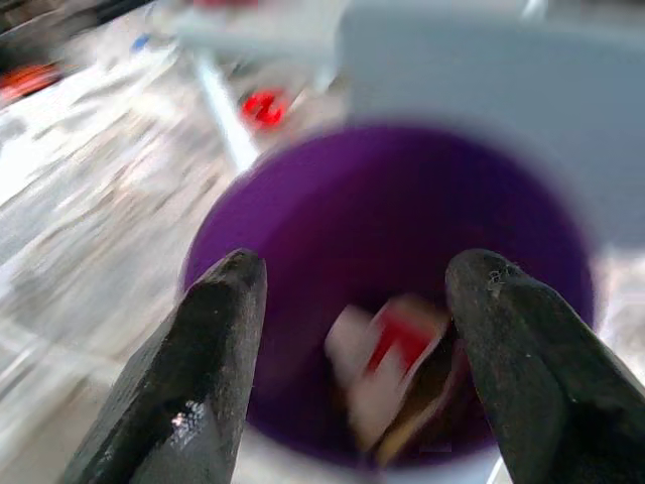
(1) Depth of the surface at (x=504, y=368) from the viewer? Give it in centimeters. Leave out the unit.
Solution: 7.2
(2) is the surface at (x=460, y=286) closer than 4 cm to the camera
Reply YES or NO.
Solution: NO
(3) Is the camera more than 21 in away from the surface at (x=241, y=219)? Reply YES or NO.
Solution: NO
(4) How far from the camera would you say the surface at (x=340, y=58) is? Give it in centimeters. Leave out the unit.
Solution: 49.2
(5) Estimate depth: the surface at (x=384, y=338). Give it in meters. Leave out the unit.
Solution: 0.527
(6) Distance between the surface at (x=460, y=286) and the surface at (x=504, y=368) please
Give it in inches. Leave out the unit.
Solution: 0.9
